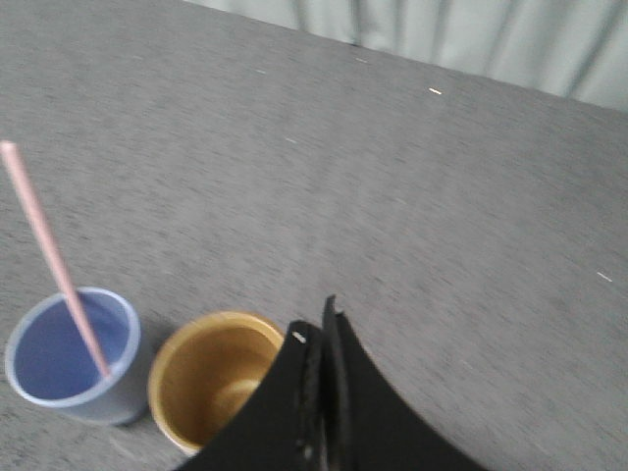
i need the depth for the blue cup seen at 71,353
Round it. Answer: In this image, the depth of the blue cup seen at 71,353 is roughly 14 inches.
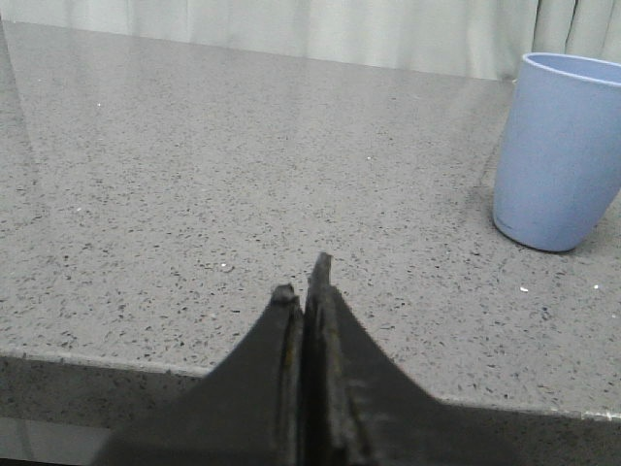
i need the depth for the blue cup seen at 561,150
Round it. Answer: In this image, the depth of the blue cup seen at 561,150 is roughly 10 inches.
